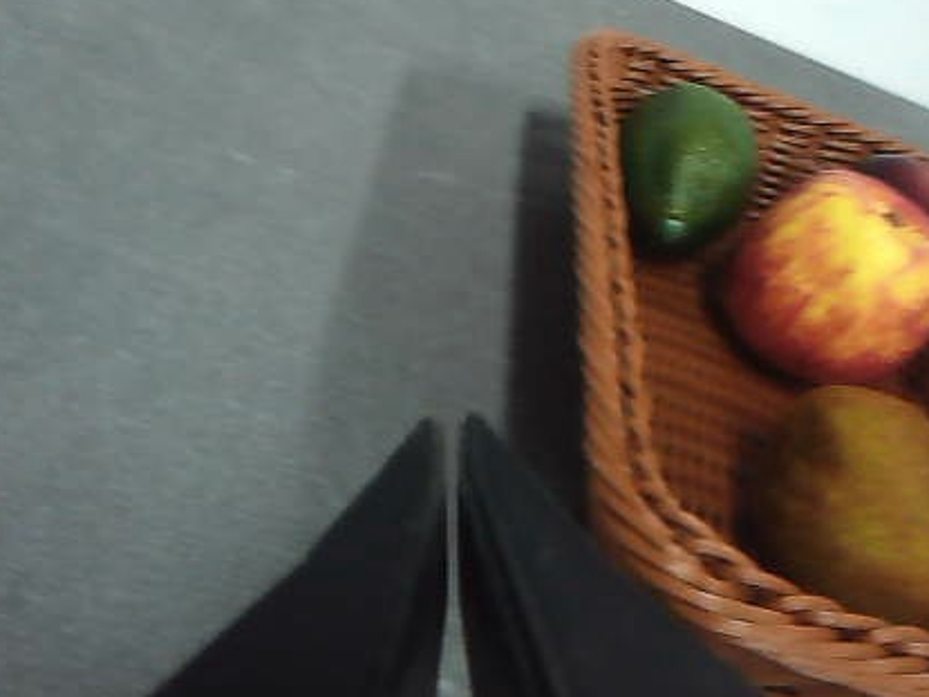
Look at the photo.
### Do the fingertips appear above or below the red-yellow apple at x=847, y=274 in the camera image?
below

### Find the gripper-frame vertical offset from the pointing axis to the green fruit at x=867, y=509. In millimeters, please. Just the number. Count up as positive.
-90

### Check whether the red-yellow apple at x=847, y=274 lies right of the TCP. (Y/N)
Y

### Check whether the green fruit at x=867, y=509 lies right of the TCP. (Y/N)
Y

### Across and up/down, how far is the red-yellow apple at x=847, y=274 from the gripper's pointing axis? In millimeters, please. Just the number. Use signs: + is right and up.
126, -66

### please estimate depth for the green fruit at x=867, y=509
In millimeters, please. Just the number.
254

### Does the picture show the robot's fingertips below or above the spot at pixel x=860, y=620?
above

